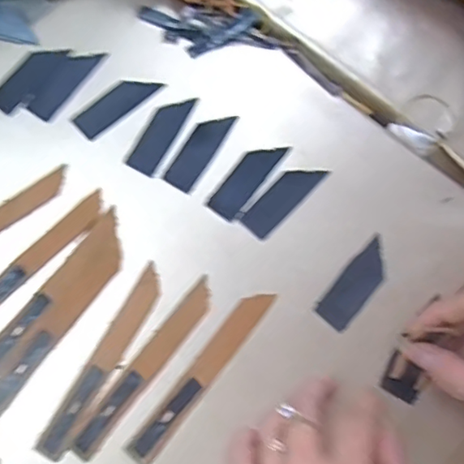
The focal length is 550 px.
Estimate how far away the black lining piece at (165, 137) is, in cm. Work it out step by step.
Edge pixels: (193, 98), (145, 175)
Physical size ~ 6.2 cm
Size in the image = sqrt((193 - 145)**2 + (175 - 98)**2) = 91 px
Distance from the camera = focal length * physical size / size in the image = 550 * 6.2 / 91 = 37.5 cm
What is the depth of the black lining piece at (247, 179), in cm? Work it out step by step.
Edge pixels: (284, 147), (226, 219)
Physical size ~ 6.2 cm
Size in the image = sqrt((284 - 226)**2 + (219 - 147)**2) = 92 px
Distance from the camera = focal length * physical size / size in the image = 550 * 6.2 / 92 = 37.1 cm
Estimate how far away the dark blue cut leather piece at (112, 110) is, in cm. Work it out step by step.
Edge pixels: (87, 138), (160, 83)
Physical size ~ 6.3 cm
Size in the image = sqrt((160 - 87)**2 + (138 - 83)**2) = 91 px
Distance from the camera = focal length * physical size / size in the image = 550 * 6.3 / 91 = 38.1 cm
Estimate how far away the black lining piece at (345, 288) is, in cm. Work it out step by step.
Edge pixels: (380, 238), (319, 315)
Physical size ~ 6.2 cm
Size in the image = sqrt((380 - 319)**2 + (315 - 238)**2) = 98 px
Distance from the camera = focal length * physical size / size in the image = 550 * 6.2 / 98 = 34.8 cm
